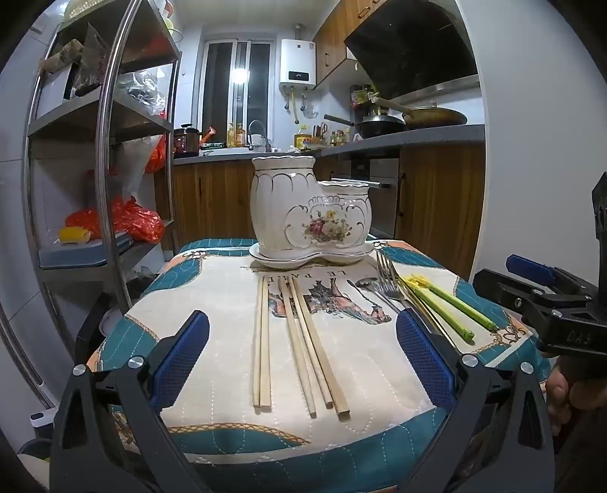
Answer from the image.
Query: Find a small cloth-covered table and give the pixel.
Result: <213, 303>
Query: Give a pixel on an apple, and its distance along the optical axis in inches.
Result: Not found.
Query: How far does the surface at <289, 342> lie from the point of view of this shot?
Result: About 7.1 inches.
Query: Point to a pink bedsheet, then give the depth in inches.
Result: Not in this picture.
Query: Estimate the camera's range to the spoon at <366, 283>.
Result: About 11.1 inches.
Query: At which pixel can you see the white ceramic two-cup utensil holder, and how far away, in inches?
Result: <309, 212>, 11.5 inches
